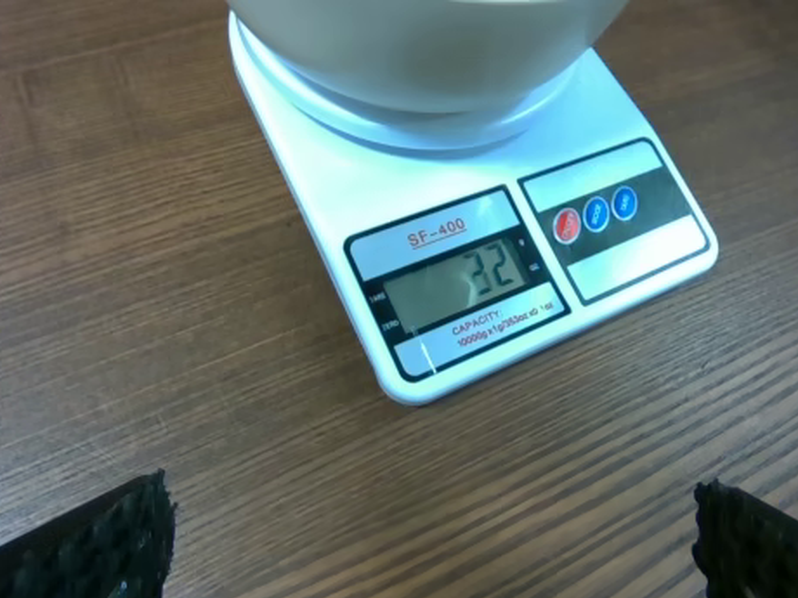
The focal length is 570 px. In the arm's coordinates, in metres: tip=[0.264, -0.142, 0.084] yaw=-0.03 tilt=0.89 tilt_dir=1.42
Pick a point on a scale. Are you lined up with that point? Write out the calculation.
Scale: at (505, 222)
Where the gripper would land if lowered straight down: (398, 538)
Error right in the image ≈ 0.034 m
Error up in the image ≈ 0.111 m
Image right, in the arm's axes = (cos(yaw), sin(yaw)) = (cos(-0.03), sin(-0.03)) = (1.000, -0.030)
Image up, in the arm's axes = (-sin(yaw), cos(yaw)) = (0.030, 1.000)
Move = error right × image right + error up × image up = 0.034 × (1.000, -0.030) + 0.111 × (0.030, 1.000) = (0.037, 0.110) m
Goal = tip + move = (0.264, -0.142) + (0.037, 0.110) = (0.301, -0.032) m
Distance to move = √(0.037² + 0.110²) = 0.116 m
Lined up (within 0.02 m)? 0.116 ≥ 0.02, so no
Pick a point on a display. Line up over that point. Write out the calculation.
Display: at (458, 283)
Where the gripper would land if lowered straight down: (398, 538)
Error right in the image ≈ 0.016 m
Error up in the image ≈ 0.085 m
Image right, in the arm's axes = (cos(yaw), sin(yaw)) = (cos(-0.03), sin(-0.03)) = (1.000, -0.030)
Image up, in the arm's axes = (-sin(yaw), cos(yaw)) = (0.030, 1.000)
Move = error right × image right + error up × image up = 0.016 × (1.000, -0.030) + 0.085 × (0.030, 1.000) = (0.019, 0.085) m
Goal = tip + move = (0.264, -0.142) + (0.019, 0.085) = (0.283, -0.057) m
Distance to move = √(0.019² + 0.085²) = 0.087 m
Already lined up (within 0.02 m)? 0.087 ≥ 0.02, so no
